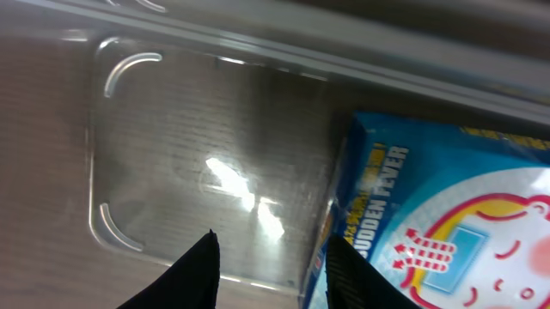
**Question:** Is the surface at x=182, y=75 out past 6 centimeters from the camera? Yes or no?
**Answer:** yes

**Question:** For this image, determine the depth of the surface at x=46, y=180. Report lengths in cm.
**Answer:** 13.7 centimeters

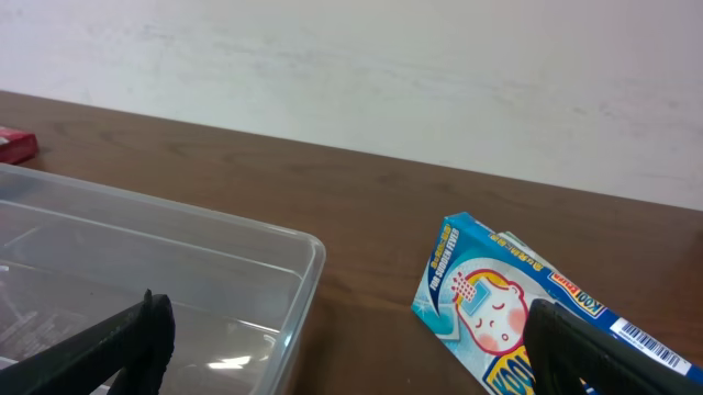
**Question:** Is the surface at x=374, y=367 out past 42 centimeters from the camera? Yes or no?
**Answer:** no

**Question:** For this image, determine the depth of the surface at x=132, y=169. Report lengths in cm.
**Answer:** 47.0 centimeters

